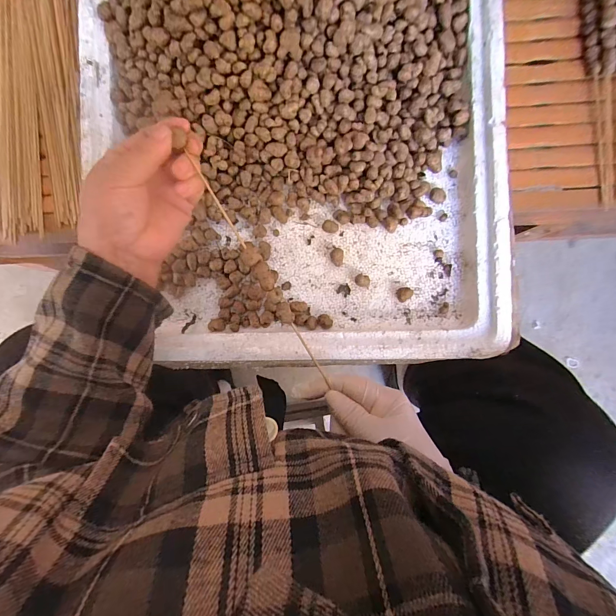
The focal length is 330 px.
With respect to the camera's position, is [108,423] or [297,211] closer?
[108,423]

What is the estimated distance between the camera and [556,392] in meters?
0.332

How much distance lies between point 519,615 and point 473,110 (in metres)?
0.393

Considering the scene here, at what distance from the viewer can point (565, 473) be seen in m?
0.337

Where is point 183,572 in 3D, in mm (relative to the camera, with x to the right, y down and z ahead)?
(-45, 96, 120)

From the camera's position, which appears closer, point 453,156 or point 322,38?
point 322,38

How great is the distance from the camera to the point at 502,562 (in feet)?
0.475

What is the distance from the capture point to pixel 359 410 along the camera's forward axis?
252mm

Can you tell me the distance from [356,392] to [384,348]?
0.088 metres

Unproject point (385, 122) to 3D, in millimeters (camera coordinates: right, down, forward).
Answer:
(82, -195, 348)

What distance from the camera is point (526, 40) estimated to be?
38.5 centimetres

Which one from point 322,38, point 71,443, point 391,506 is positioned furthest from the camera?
point 322,38

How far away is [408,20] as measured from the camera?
0.326 m

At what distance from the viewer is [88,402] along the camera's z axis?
0.242 m

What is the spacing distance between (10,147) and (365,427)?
556mm

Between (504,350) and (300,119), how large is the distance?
0.316 metres

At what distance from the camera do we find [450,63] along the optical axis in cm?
34.8

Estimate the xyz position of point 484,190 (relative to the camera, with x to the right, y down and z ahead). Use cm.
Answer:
(17.8, -11.8, 33.3)

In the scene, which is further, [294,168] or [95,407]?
[294,168]

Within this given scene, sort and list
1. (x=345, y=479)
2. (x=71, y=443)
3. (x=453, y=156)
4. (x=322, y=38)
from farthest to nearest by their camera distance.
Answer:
1. (x=453, y=156)
2. (x=322, y=38)
3. (x=71, y=443)
4. (x=345, y=479)

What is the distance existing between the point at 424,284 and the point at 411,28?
0.846 ft

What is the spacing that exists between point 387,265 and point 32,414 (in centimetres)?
33.4

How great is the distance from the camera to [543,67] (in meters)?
0.383
